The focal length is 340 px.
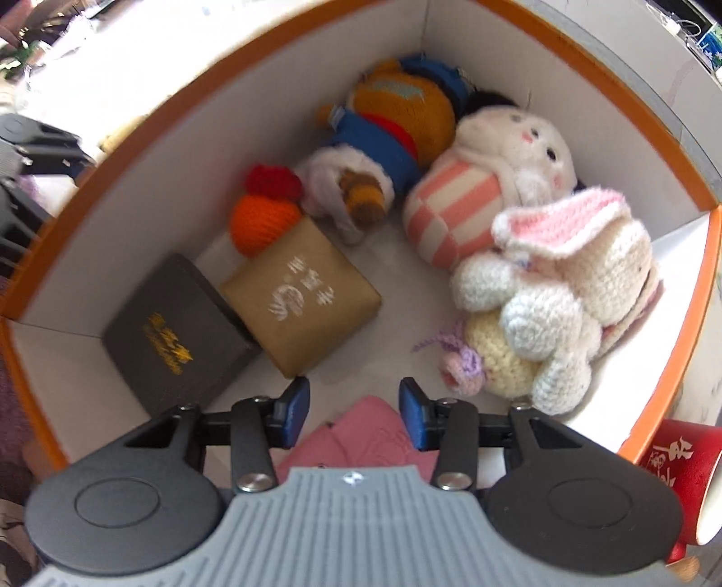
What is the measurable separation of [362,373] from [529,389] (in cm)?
9.4

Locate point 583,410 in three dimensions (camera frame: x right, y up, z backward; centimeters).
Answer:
(10.4, -4.8, -12.3)

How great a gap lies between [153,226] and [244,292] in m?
0.06

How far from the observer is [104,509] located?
1.47 inches

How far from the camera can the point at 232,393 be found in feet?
0.62

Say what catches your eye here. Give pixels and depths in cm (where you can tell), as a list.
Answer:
- orange storage box [136,157]: 10.4 cm
- orange crocheted fruit [261,221]: 16.7 cm
- brown case [302,298]: 15.4 cm
- crocheted bunny [564,288]: 12.1 cm
- red cup [677,464]
- black case [176,333]: 16.1 cm

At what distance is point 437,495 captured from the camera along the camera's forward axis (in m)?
0.05

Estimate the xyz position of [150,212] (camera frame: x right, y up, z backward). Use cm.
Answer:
(-9.7, 4.3, -13.4)

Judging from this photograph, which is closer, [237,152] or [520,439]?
[520,439]

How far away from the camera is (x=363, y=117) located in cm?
16.1

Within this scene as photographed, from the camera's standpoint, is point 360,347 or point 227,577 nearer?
point 227,577

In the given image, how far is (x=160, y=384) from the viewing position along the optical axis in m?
0.16

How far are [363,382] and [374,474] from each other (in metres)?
0.14

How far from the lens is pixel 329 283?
0.15 m

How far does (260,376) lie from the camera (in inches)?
7.52

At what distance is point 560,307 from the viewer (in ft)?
0.39

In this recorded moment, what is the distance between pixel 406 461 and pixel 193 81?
0.20 metres

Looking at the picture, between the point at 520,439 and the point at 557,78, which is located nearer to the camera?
the point at 520,439
